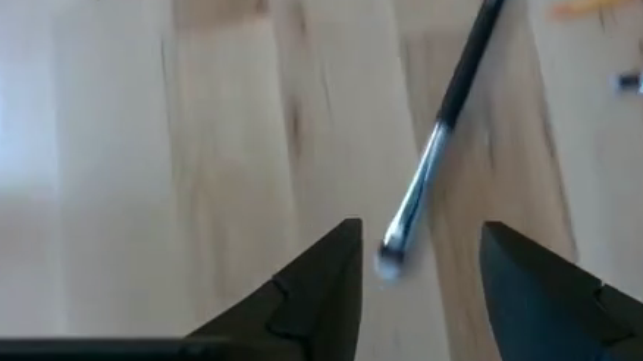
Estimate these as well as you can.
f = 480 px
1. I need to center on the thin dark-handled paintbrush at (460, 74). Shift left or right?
right
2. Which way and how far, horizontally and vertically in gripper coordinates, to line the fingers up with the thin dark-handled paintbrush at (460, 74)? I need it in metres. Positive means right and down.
[0.014, -0.030]
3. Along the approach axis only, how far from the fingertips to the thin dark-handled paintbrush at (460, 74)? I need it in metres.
0.061
